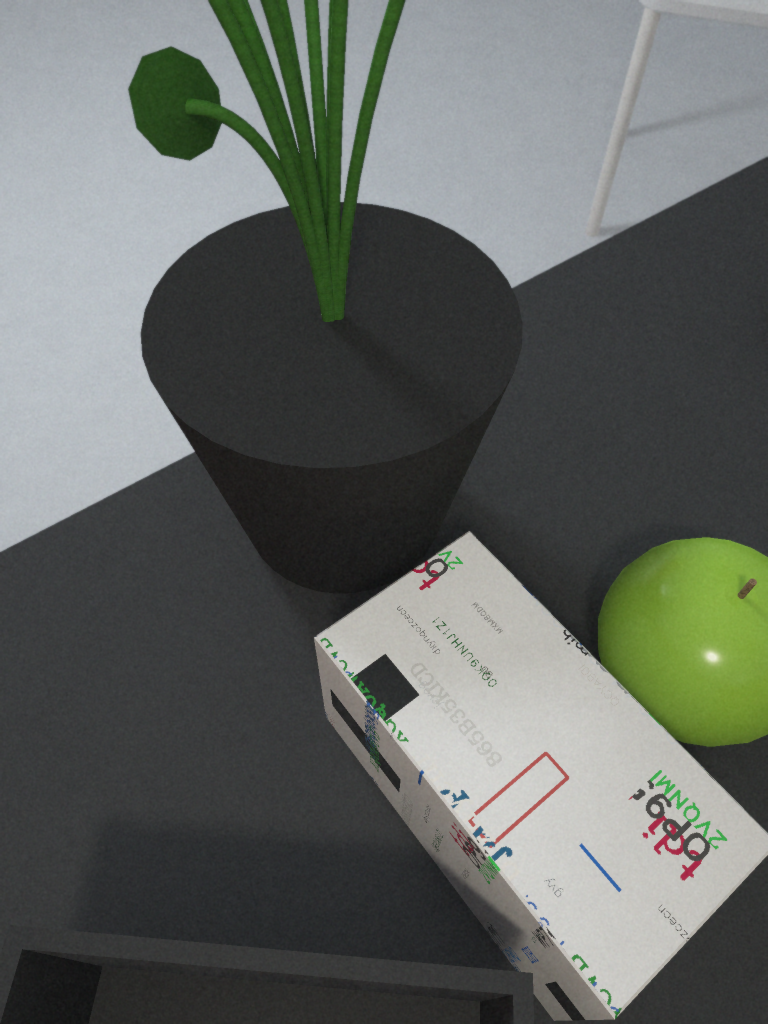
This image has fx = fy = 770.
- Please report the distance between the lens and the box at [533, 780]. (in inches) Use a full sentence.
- From the lens, the box at [533, 780] is about 8.9 in away.
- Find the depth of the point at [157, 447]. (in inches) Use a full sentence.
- Along the camera's viewing axis, the point at [157, 447] is 50.7 in out.
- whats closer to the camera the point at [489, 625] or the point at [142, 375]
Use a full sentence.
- In this photo, of the point at [489, 625] and the point at [142, 375], the one closer to the camera is the point at [489, 625].
